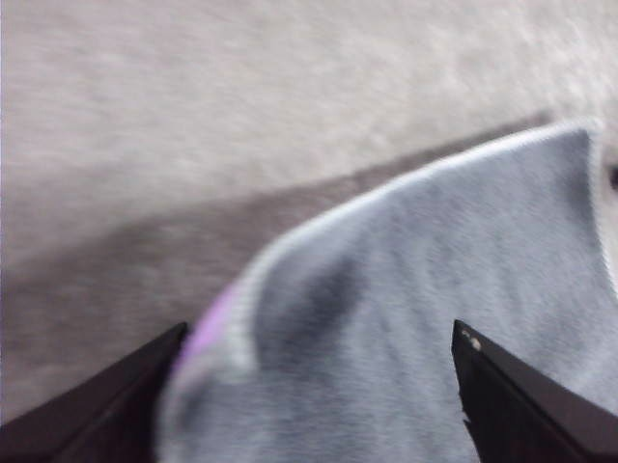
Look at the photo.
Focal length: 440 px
Prompt: What is the range offset of the point at (560, 121) behind the point at (140, 317)?
A. 0.066 meters
B. 0.094 meters
Response: B

Prompt: As seen in the photo, which lies farther from the camera: the point at (89, 196) or the point at (529, 165)?
A. the point at (529, 165)
B. the point at (89, 196)
Response: A

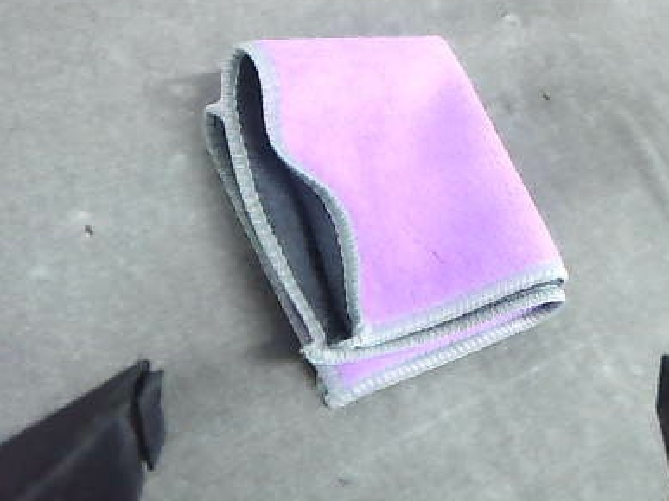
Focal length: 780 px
Prompt: What is the range offset of the point at (261, 16) behind the point at (14, 113)?
A. 0.306 meters
B. 0.048 meters
C. 0.165 meters
D. 0.089 meters
Response: B

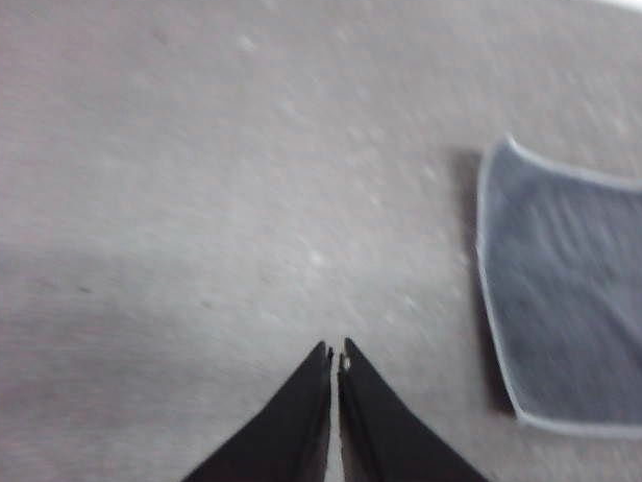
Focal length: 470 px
Prompt: What is the range offset of the point at (360, 163) behind the point at (462, 344)?
A. 0.097 meters
B. 0.048 meters
C. 0.138 meters
D. 0.068 meters
Response: D

